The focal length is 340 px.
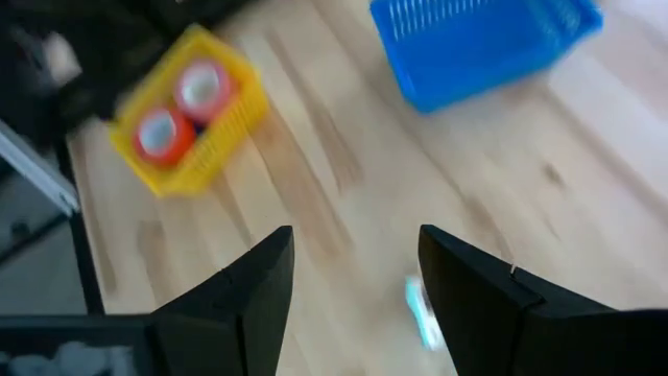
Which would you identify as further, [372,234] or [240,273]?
[372,234]

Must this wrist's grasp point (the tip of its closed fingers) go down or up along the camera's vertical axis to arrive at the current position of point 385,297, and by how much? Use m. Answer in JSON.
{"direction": "down", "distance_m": 0.076}

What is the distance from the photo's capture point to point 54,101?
455mm

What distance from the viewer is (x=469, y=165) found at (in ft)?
0.984

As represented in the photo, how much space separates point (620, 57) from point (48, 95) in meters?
0.655

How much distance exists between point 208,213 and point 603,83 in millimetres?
391

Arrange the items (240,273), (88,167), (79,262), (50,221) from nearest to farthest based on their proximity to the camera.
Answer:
(240,273) → (79,262) → (88,167) → (50,221)

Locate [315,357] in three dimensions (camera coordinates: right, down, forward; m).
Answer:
(-0.015, 0.148, 0.290)

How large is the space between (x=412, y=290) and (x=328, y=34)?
0.288 m

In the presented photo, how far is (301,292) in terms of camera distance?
1.017ft

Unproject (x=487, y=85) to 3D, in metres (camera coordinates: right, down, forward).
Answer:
(0.136, -0.088, 0.297)

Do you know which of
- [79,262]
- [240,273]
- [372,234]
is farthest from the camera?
[79,262]

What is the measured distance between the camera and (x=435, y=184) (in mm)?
304

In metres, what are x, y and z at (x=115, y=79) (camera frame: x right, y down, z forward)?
(-0.286, -0.139, 0.442)

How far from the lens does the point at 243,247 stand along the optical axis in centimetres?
33.9

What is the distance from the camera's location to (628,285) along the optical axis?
0.244 meters

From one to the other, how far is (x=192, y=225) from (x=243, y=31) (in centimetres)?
24.4

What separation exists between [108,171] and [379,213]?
344mm

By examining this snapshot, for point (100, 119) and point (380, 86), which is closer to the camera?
point (380, 86)

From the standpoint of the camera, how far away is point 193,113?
34.1 cm

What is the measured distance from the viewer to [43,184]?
406 mm

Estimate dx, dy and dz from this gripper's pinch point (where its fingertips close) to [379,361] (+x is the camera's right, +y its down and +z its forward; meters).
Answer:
(0.027, 0.125, 0.166)

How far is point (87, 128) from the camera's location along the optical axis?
45.2cm

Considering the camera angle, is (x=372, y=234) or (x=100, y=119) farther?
(x=100, y=119)

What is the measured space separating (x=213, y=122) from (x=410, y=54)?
21.2 cm

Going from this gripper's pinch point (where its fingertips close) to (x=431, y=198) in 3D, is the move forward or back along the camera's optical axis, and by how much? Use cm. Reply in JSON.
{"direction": "forward", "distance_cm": 19.2}

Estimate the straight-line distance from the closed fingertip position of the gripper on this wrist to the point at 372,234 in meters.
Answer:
0.201
